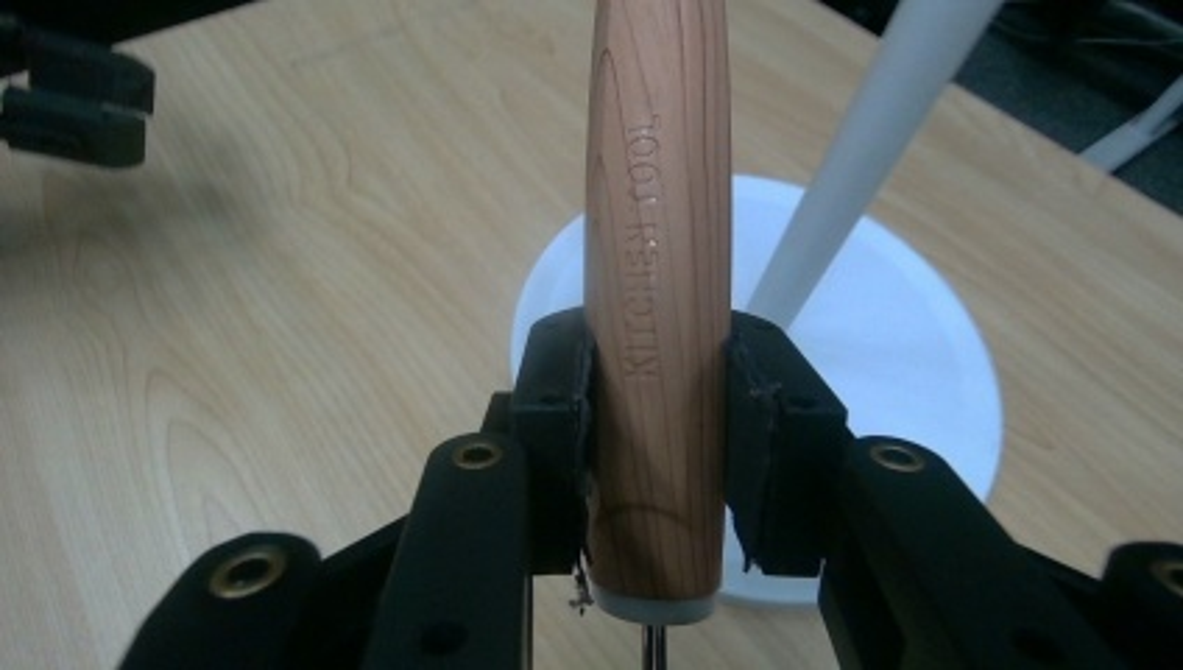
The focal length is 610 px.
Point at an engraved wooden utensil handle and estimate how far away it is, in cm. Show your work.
Location: (659, 132)
Edge pixels: (587, 312), (729, 312)
Apparent span = 729 − 587 = 142 px
Physical span ≈ 2.2 cm
Depth = focal length × physical span ÷ apparent span = 610 × 2.2 ÷ 142 = 9.5 cm
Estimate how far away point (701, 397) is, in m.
0.09
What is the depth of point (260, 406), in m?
0.25
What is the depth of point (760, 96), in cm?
37.6
